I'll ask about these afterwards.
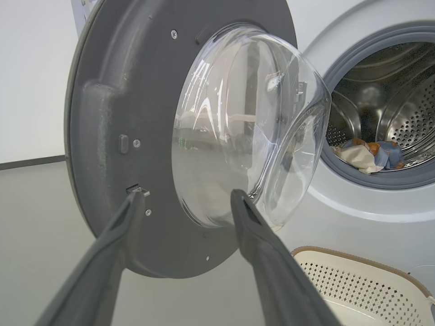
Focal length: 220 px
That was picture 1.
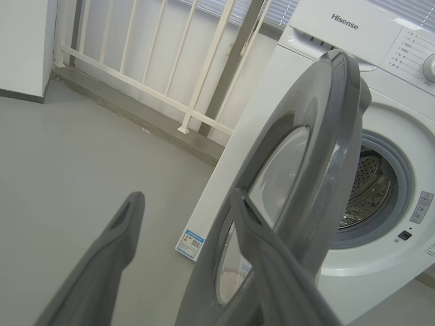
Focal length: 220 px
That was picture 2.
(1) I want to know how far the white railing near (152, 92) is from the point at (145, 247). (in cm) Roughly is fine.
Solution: 89 cm
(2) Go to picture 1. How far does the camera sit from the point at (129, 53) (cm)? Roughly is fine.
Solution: 15 cm
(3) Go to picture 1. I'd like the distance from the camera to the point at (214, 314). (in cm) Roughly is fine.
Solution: 52 cm
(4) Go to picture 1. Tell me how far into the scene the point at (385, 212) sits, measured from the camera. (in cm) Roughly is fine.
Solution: 54 cm
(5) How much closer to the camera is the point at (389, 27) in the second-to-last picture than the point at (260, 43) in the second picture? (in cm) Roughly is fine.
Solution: 76 cm
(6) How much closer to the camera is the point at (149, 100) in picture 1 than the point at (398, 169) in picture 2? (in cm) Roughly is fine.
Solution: 32 cm
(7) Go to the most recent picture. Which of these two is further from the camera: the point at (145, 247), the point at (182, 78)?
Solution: The point at (182, 78)
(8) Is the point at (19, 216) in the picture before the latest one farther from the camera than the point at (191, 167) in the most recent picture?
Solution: Nope
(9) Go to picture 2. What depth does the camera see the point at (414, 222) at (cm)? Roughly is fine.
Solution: 53 cm
